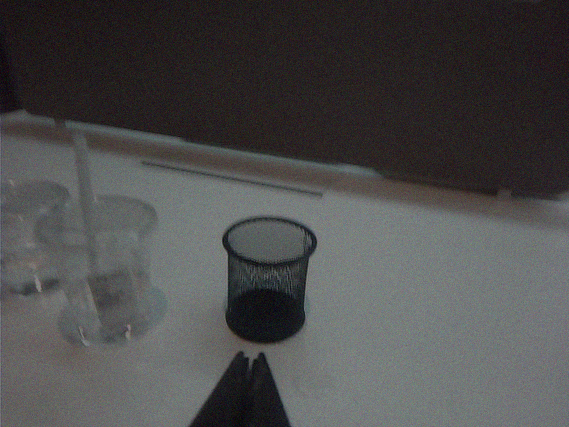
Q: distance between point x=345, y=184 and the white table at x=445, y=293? About 33.6 cm apart.
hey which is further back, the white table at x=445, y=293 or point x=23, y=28 Point x=23, y=28.
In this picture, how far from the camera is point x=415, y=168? I'd estimate 78.4 cm.
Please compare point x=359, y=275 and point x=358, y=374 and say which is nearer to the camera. Point x=358, y=374 is closer.
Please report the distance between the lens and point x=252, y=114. Point x=252, y=114 sits about 82.7 cm away.
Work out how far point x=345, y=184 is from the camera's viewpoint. It's 77.2 cm away.
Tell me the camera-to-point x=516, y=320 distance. 44.6 cm.
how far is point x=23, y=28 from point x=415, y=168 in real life It comes to 89.6 cm.
